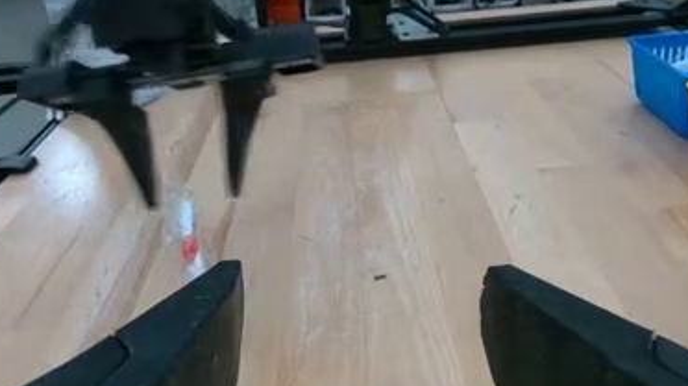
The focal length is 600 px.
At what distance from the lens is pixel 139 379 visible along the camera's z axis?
62mm

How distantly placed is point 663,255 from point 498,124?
0.207 meters

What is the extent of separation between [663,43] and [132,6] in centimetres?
46.7

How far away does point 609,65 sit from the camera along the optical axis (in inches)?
25.42

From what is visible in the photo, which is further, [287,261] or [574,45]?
[574,45]

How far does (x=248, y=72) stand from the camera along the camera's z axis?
1.091 feet

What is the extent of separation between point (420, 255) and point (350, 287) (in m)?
0.053

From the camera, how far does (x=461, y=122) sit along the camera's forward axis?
21.77 inches

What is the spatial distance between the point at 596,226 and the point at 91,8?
13.04 inches

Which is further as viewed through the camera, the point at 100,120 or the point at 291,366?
the point at 100,120

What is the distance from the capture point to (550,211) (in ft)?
1.371

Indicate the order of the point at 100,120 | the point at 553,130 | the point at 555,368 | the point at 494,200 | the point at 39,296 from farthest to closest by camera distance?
the point at 553,130 > the point at 494,200 > the point at 39,296 > the point at 100,120 > the point at 555,368

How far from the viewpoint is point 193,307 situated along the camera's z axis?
0.273ft

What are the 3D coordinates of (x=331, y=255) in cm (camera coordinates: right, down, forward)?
(-0.9, 4.1, 39.0)

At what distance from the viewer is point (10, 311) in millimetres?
361

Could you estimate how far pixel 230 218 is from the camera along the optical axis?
437 mm

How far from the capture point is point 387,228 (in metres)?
0.414

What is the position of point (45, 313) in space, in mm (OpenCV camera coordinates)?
(-185, 74, 357)

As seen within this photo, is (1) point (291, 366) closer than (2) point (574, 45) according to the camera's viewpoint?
Yes

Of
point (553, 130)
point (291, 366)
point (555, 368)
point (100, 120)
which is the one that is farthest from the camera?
point (553, 130)

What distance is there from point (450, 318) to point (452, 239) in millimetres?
77

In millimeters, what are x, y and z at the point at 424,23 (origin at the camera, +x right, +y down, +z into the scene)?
(98, -209, 741)

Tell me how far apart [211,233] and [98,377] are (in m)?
0.366
